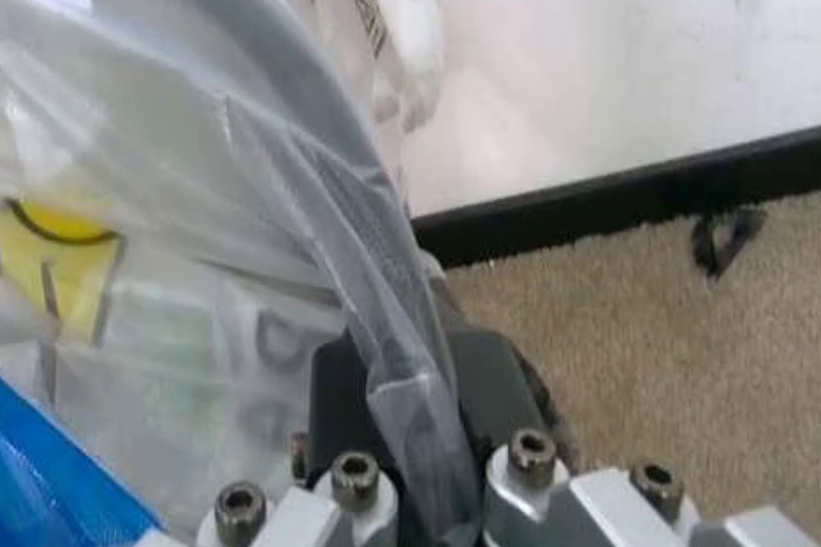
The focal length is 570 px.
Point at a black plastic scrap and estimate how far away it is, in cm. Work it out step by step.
Pixel: (719, 236)
Edges: (696, 264), (744, 207)
Size in pixels = sqrt((744 - 696)^2 + (264 - 207)^2) = 75 px
Real size ≈ 6.7 cm
Depth = focal length * real size / size in pixels = 570 * 6.7 / 75 = 50.9 cm
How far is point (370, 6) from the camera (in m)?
0.305
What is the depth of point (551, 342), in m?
0.487
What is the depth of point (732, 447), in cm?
40.7
